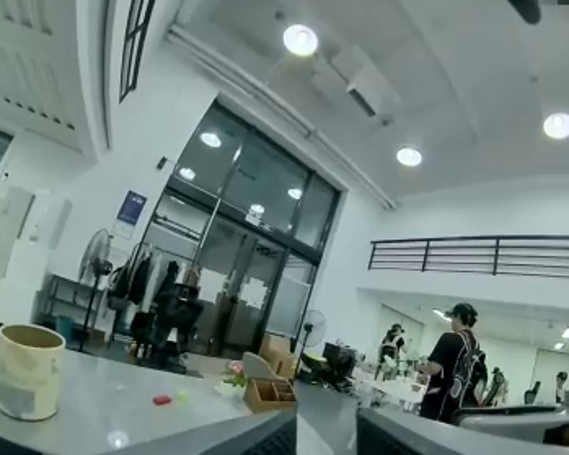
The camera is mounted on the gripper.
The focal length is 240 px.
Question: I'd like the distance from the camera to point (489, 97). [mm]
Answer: It's about 3493 millimeters away.

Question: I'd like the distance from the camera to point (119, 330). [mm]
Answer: It's about 3402 millimeters away.

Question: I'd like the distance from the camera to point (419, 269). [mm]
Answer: It's about 4832 millimeters away.

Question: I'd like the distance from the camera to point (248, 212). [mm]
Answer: It's about 4978 millimeters away.

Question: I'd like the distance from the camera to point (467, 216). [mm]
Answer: It's about 4630 millimeters away.

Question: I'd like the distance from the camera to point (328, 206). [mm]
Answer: It's about 6197 millimeters away.

